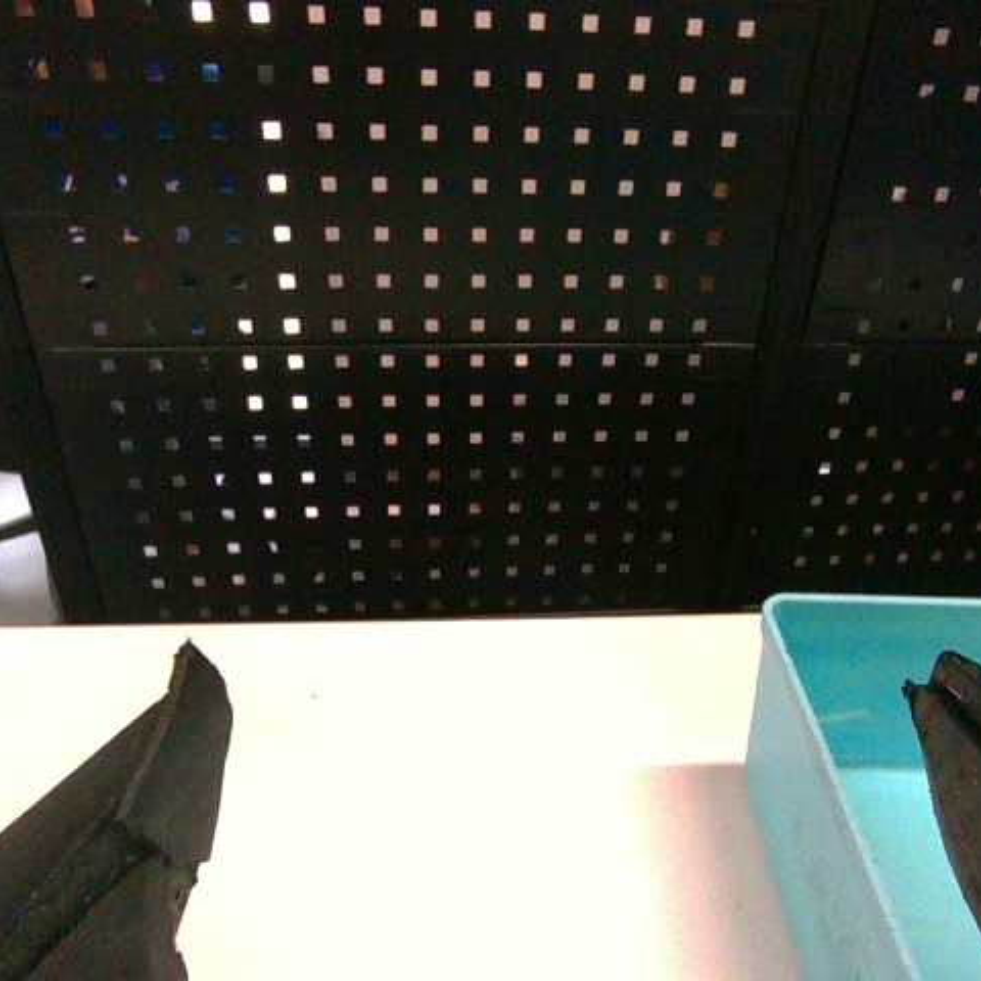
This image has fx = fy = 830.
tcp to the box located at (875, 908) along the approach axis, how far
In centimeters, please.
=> 7 cm
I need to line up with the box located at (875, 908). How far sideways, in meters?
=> Right by 0.10 m
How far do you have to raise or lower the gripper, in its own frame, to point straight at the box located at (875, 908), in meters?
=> Down by 0.15 m
